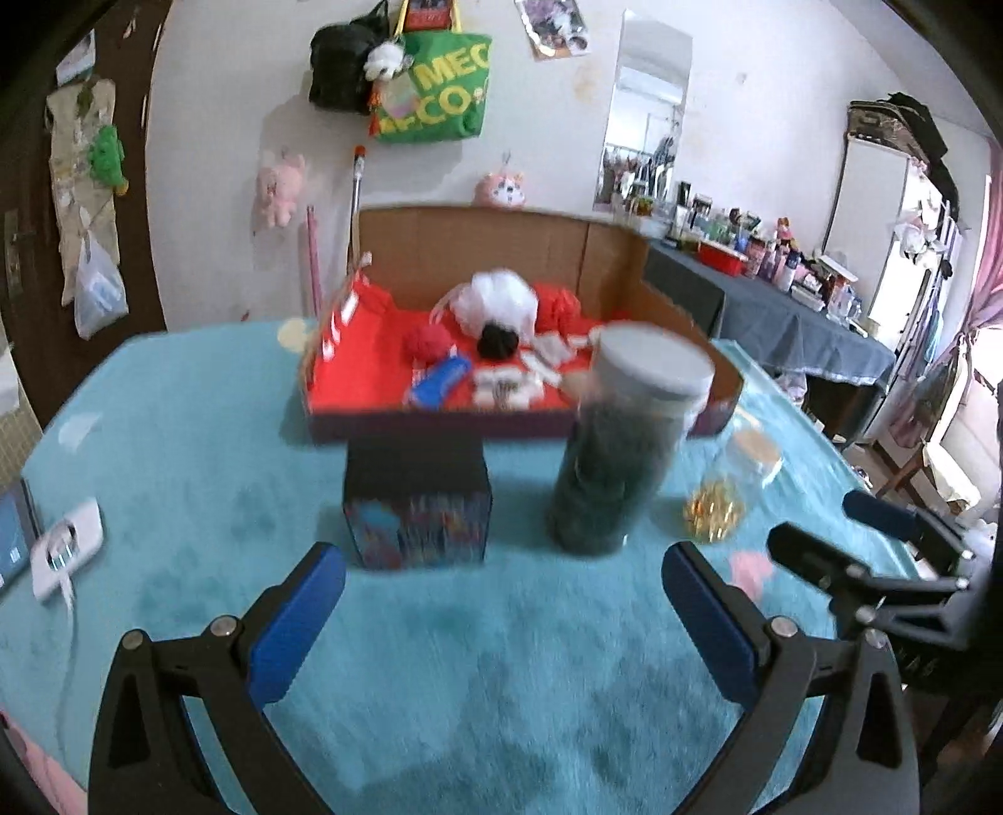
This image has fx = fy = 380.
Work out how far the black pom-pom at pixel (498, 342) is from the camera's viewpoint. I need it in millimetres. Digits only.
365
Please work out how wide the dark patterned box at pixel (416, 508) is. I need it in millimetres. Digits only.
67
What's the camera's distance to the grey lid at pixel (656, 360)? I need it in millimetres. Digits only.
158
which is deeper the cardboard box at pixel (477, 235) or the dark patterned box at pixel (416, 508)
cardboard box
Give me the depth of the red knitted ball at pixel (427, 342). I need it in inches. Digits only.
13.7
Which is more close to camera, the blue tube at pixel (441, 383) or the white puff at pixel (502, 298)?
blue tube
